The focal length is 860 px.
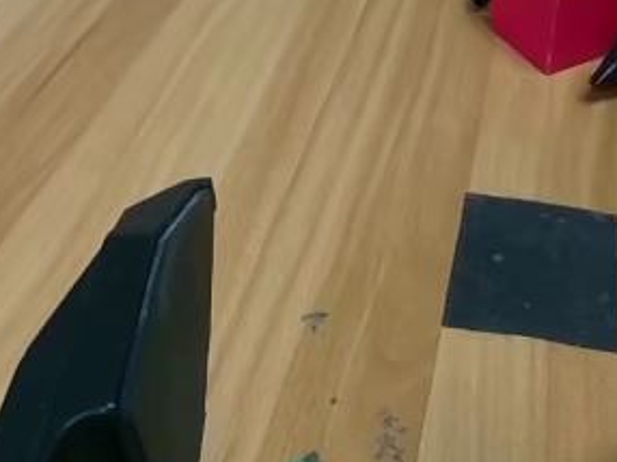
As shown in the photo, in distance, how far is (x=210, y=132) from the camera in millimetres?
303

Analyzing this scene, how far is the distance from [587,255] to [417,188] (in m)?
0.058

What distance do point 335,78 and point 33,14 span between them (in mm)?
140

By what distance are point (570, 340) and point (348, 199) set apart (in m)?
0.083

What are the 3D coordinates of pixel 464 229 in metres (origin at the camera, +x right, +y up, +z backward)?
(0.049, 0.001, -0.263)

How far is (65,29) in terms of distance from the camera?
355mm

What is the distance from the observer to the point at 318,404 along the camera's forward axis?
22.3 centimetres

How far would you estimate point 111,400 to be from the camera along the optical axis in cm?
7.9

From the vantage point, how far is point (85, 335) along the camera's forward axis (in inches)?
3.43

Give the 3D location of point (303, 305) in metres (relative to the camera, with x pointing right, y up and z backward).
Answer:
(-0.001, -0.021, -0.246)

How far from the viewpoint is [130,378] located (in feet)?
0.268

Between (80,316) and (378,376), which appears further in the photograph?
(378,376)

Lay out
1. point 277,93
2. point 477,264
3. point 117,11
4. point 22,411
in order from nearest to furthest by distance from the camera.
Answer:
point 22,411
point 477,264
point 277,93
point 117,11

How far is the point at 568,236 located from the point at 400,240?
2.04 inches

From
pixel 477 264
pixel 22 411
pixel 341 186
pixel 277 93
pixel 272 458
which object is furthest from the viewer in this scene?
pixel 277 93

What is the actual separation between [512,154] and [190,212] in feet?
0.647

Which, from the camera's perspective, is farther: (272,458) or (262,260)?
(262,260)

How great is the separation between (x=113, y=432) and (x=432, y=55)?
0.894ft

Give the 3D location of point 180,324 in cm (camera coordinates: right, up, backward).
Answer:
(-1.5, -1.1, -10.2)

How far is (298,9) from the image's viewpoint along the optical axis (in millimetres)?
356

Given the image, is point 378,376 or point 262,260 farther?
point 262,260

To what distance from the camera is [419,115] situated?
0.997 feet

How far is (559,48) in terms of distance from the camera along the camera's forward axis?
1.018 ft
